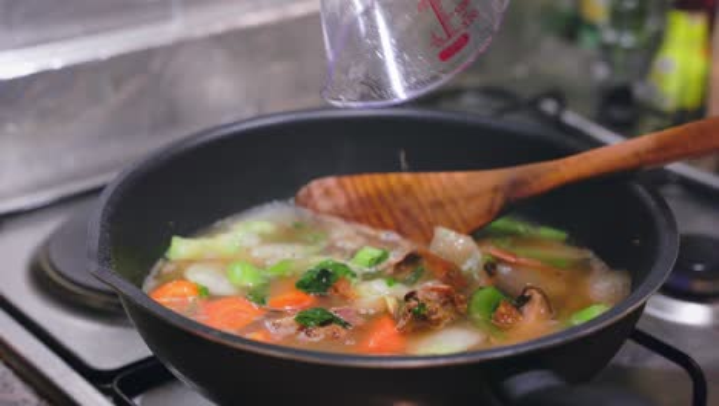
What depth does the camera see the carrot slice at (231, 312) at, in cm?
Answer: 61.2
